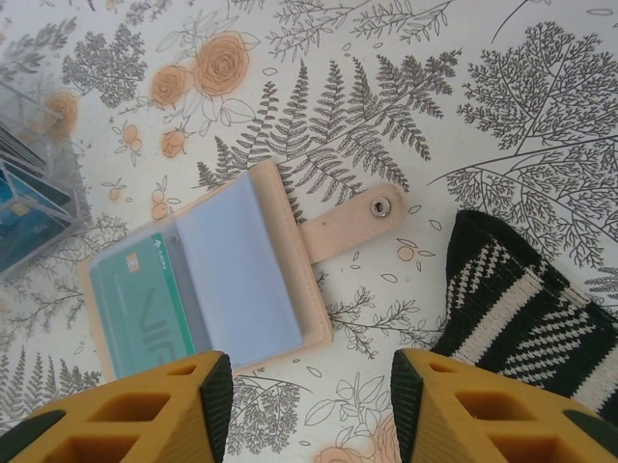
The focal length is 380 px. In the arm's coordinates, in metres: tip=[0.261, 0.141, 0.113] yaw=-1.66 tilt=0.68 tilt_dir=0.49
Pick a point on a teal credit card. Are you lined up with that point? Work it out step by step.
Teal credit card: at (140, 304)
Spot straight below the gripper: (394, 318)
Offset right in the image: about -0.149 m
Offset up in the image: about 0.003 m
Image right, in the arm's axes = (cos(yaw), sin(yaw)) = (cos(-1.66), sin(-1.66)) = (-0.089, -0.996)
Image up, in the arm's axes = (-sin(yaw), cos(yaw)) = (0.996, -0.089)
Move = offset right * image right + offset up * image up = -0.149 * (-0.089, -0.996) + 0.003 * (0.996, -0.089) = (0.016, 0.148) m
Goal = tip + move = (0.261, 0.141) + (0.016, 0.148) = (0.277, 0.289) m
Distance to move = sqrt(0.016^2 + 0.148^2) = 0.149 m
Lined up (within 0.02 m)? 0.149 >= 0.02, so no
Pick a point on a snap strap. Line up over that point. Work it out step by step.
Snap strap: at (352, 220)
Spot straight below the gripper: (394, 318)
Offset right in the image: about -0.019 m
Offset up in the image: about 0.047 m
Image right, in the arm's axes = (cos(yaw), sin(yaw)) = (cos(-1.66), sin(-1.66)) = (-0.089, -0.996)
Image up, in the arm's axes = (-sin(yaw), cos(yaw)) = (0.996, -0.089)
Move = offset right * image right + offset up * image up = -0.019 * (-0.089, -0.996) + 0.047 * (0.996, -0.089) = (0.049, 0.015) m
Goal = tip + move = (0.261, 0.141) + (0.049, 0.015) = (0.310, 0.156) m
Distance to move = sqrt(0.049^2 + 0.015^2) = 0.051 m
Lined up already (within 0.02 m)? 0.051 >= 0.02, so no
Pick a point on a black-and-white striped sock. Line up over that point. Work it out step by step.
Black-and-white striped sock: at (541, 309)
Spot straight below the gripper: (394, 318)
Offset right in the image: about 0.061 m
Offset up in the image: about 0.007 m
Image right, in the arm's axes = (cos(yaw), sin(yaw)) = (cos(-1.66), sin(-1.66)) = (-0.089, -0.996)
Image up, in the arm's axes = (-sin(yaw), cos(yaw)) = (0.996, -0.089)
Move = offset right * image right + offset up * image up = 0.061 * (-0.089, -0.996) + 0.007 * (0.996, -0.089) = (0.002, -0.061) m
Goal = tip + move = (0.261, 0.141) + (0.002, -0.061) = (0.263, 0.080) m
Distance to move = sqrt(0.002^2 + (-0.061)^2) = 0.061 m
Lined up already (within 0.02 m)? 0.061 >= 0.02, so no
